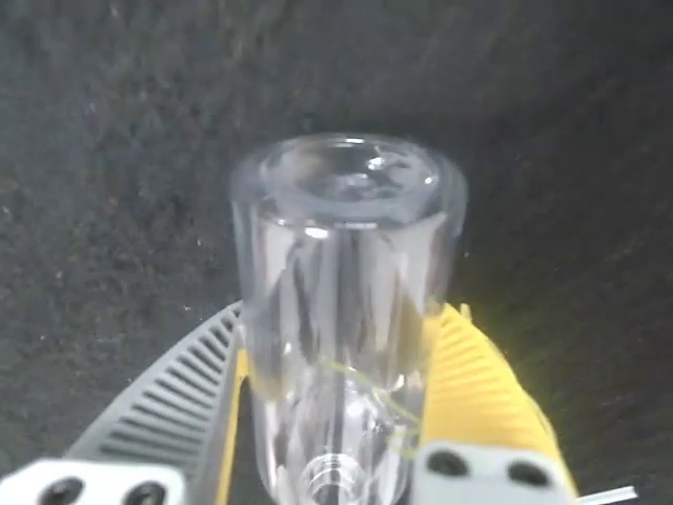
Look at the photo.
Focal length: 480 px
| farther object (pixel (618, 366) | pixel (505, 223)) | pixel (618, 366) |
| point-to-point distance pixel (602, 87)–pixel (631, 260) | 0.048 m |
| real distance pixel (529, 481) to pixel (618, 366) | 0.077 m |
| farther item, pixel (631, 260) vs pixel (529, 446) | pixel (631, 260) |
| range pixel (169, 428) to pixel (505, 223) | 0.092 m |
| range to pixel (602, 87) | 0.105 m |
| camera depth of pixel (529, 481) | 0.088 m |
